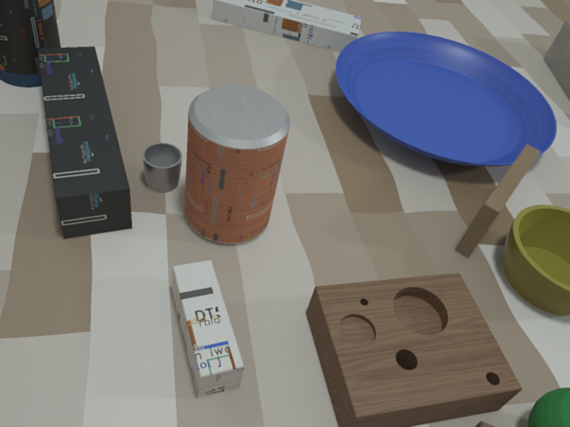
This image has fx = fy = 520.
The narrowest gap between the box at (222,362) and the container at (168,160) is 10 centimeters.
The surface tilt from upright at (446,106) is 90 deg.
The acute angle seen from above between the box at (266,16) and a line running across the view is 11 deg.
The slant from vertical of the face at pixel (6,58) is 0 deg.
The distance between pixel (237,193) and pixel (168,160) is 11 centimeters.
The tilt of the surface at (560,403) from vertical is 41 deg.
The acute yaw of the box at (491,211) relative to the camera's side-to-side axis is 53 deg.
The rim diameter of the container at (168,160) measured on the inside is 3 centimeters.
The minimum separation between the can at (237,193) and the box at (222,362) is 4 centimeters.
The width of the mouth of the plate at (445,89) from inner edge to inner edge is 25 centimeters.
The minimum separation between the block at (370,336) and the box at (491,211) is 6 centimeters.
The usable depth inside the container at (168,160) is 3 centimeters.
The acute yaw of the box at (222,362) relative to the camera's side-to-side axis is 71 deg.
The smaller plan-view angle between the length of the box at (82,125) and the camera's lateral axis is 69 deg.
